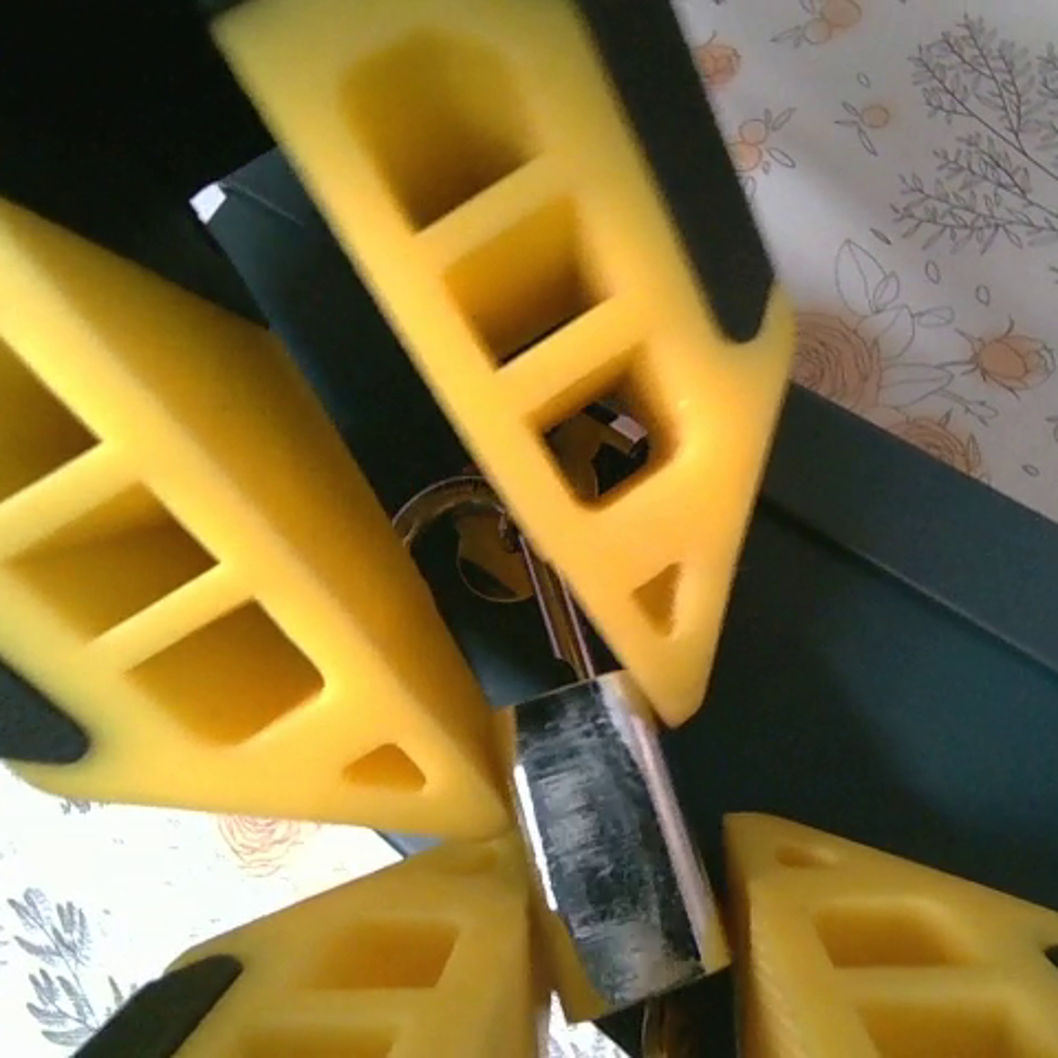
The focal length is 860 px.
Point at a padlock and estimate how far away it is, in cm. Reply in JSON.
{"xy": [629, 913], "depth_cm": 7.1}
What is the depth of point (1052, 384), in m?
0.230
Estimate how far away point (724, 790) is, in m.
0.099
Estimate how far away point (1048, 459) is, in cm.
22.5
